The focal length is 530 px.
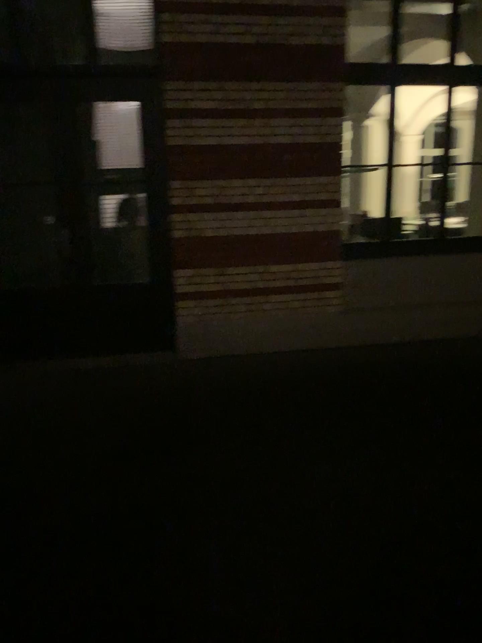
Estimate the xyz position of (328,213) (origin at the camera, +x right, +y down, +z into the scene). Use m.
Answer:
(0.81, -0.91, 4.82)

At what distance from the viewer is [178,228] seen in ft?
15.3

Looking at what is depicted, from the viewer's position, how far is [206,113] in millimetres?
4477

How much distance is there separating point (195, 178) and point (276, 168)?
71cm

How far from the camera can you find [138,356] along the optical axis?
16.1 feet

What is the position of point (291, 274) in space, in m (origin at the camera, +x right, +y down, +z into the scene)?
(0.47, -0.37, 4.91)

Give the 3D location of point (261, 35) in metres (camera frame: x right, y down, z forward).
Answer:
(0.17, -2.31, 4.40)

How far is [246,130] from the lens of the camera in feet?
14.9

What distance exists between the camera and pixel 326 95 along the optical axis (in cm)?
457

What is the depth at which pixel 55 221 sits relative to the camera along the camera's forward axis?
4676mm

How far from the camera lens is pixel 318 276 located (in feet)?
16.2

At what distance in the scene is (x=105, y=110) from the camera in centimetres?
453

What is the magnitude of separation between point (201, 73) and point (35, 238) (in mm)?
2011

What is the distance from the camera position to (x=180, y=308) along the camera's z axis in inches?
190
